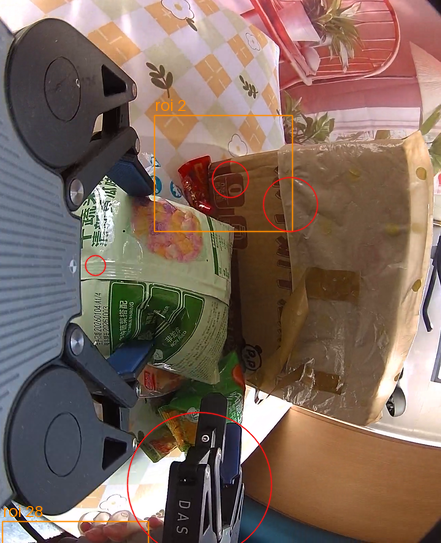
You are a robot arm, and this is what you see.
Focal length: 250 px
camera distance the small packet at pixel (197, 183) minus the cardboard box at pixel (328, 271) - 65 mm.
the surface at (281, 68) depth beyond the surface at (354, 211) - 411 mm.
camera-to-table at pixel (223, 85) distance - 279 mm.
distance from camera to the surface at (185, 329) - 136 mm.
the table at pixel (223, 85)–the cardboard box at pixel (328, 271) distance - 275 mm.
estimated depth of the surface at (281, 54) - 535 mm.
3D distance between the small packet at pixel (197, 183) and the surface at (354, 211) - 166 mm.
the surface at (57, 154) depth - 49 mm.
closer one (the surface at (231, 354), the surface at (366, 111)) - The surface at (231, 354).
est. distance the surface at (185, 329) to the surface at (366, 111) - 861 mm.
